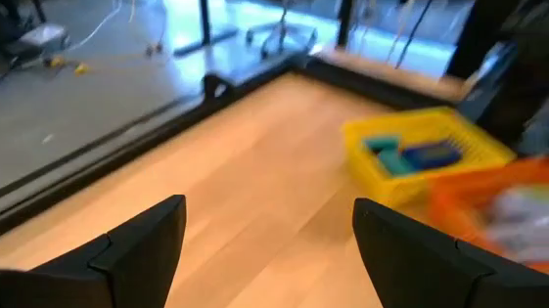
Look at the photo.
Would pushing the small blue charger block located at (x=433, y=155) toward the gripper mean moving it leftward in the camera's view?
Answer: yes
Suppose a fan blew on the small blue charger block located at (x=433, y=155) from the side that faces the centre of the picture. Which way would it get pushed, right or left?
Answer: right
Sorting detections by x descending, would the yellow bin located at (x=428, y=125) come after or before an object sitting exactly at the image centre?
Answer: before
